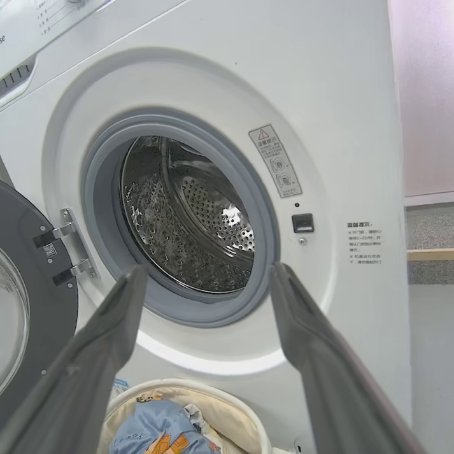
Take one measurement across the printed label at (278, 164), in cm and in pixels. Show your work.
Physical size ≈ 7.9 cm
Opposite edges: (260, 128), (294, 195)
Size in the image = √((294 - 260)² + (195 - 128)²) = 75 px
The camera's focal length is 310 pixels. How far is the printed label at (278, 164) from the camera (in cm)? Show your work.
Distance from the camera = focal length · physical size / size in the image = 310 · 7.9 / 75 = 32.7 cm
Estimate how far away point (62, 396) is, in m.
0.064
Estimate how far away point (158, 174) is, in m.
0.765
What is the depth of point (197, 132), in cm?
35.7
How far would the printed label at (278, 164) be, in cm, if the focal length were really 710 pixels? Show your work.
Distance from the camera = focal length · physical size / size in the image = 710 · 7.9 / 75 = 74.8 cm
